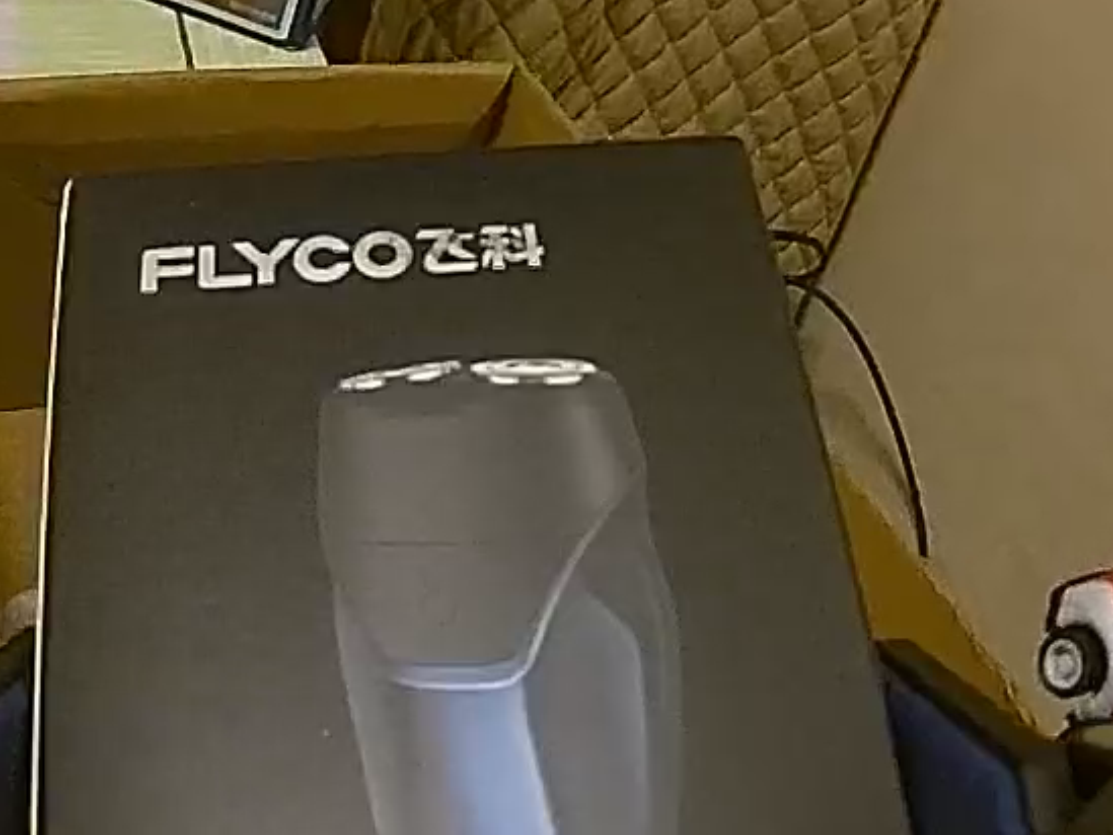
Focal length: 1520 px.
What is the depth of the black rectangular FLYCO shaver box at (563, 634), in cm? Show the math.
True size ≈ 7.5 cm
Opposite edges: (38, 652), (863, 625)
Size in the image = sqrt((863 - 38)^2 + (652 - 625)^2) = 825 px
Depth = focal length * true size / size in the image = 1520 * 7.5 / 825 = 13.8 cm
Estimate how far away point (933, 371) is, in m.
0.992
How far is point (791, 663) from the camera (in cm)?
13.1
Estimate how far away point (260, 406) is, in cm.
14.7
